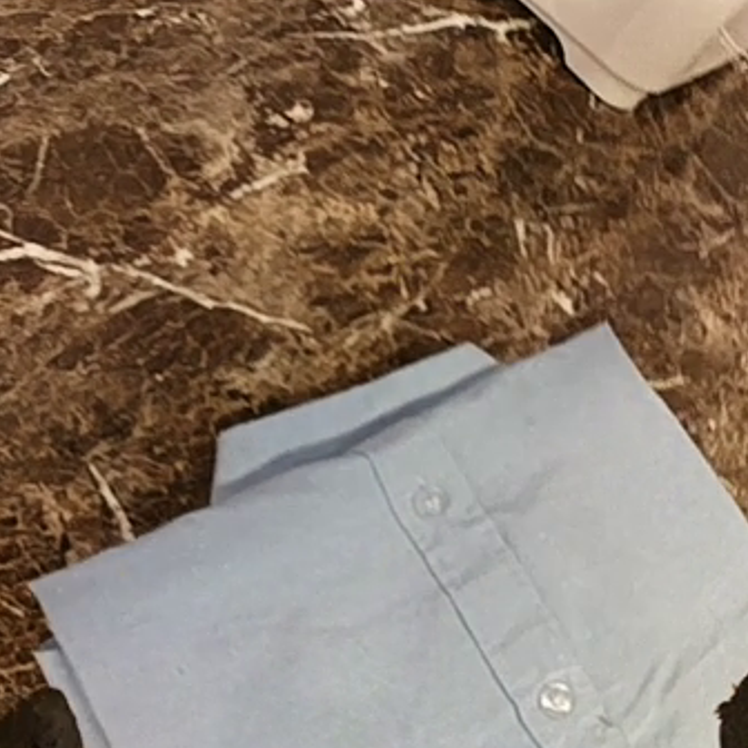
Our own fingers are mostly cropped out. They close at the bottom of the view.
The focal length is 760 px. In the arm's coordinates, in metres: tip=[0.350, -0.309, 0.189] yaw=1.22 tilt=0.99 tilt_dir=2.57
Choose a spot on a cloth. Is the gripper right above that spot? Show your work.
Cloth: at (457, 637)
Where the gripper would land: (249, 735)
Offset right in the picture ≈ 0.068 m
Offset up in the picture ≈ 0.035 m
Picture right, in the arm's axes = (cos(yaw), sin(yaw)) = (cos(1.22), sin(1.22)) = (0.344, 0.939)
Picture up, in the arm's axes = (-sin(yaw), cos(yaw)) = (-0.939, 0.344)
Move = offset right × picture right + offset up × picture up = 0.068 × (0.344, 0.939) + 0.035 × (-0.939, 0.344) = (-0.009, 0.076) m
Goal = tip + move = (0.350, -0.309) + (-0.009, 0.076) = (0.341, -0.233) m
Distance to move = √((-0.009)² + 0.076²) = 0.077 m
Lined up (within 0.02 m)? 0.077 ≥ 0.02, so no
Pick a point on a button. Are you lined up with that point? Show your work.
Button: at (555, 695)
Where the gripper would land: (249, 735)
Offset right in the picture ≈ 0.105 m
Offset up in the picture ≈ 0.014 m
Picture right, in the arm's axes = (cos(yaw), sin(yaw)) = (cos(1.22), sin(1.22)) = (0.344, 0.939)
Picture up, in the arm's axes = (-sin(yaw), cos(yaw)) = (-0.939, 0.344)
Move = offset right × picture right + offset up × picture up = 0.105 × (0.344, 0.939) + 0.014 × (-0.939, 0.344) = (0.023, 0.103) m
Goal = tip + move = (0.350, -0.309) + (0.023, 0.103) = (0.373, -0.206) m
Distance to move = √(0.023² + 0.103²) = 0.106 m
Lined up (within 0.02 m)? 0.106 ≥ 0.02, so no
